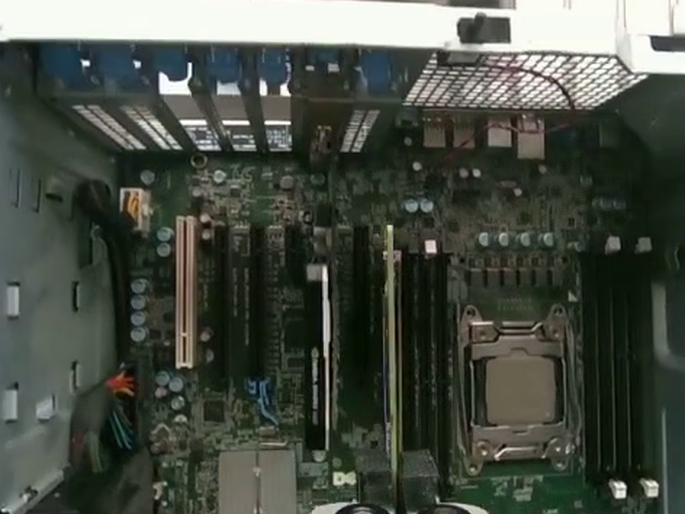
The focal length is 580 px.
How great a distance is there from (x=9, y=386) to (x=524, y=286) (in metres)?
0.278

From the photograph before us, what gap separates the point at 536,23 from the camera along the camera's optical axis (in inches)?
8.11

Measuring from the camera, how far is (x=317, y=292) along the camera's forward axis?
0.907ft

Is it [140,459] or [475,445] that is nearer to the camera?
[140,459]

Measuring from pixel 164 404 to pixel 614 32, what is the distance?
0.294 m

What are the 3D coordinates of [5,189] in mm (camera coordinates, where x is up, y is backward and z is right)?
(25, -211, -123)

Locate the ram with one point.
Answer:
[391,352]

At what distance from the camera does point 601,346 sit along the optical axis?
0.357 meters

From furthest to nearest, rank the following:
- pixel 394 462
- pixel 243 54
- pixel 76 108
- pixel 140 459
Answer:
pixel 140 459
pixel 76 108
pixel 243 54
pixel 394 462

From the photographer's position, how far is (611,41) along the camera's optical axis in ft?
0.681

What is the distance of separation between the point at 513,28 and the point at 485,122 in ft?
0.426

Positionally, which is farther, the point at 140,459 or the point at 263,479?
the point at 263,479

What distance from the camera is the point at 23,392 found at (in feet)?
0.744

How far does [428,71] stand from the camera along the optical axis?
0.873 ft

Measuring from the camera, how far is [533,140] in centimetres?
33.0

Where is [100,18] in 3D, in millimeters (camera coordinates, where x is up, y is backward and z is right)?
(80, -193, -81)

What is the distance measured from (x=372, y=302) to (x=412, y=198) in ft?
0.225

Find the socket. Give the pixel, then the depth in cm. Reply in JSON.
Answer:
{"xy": [518, 386], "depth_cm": 34.5}

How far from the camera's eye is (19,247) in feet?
0.732
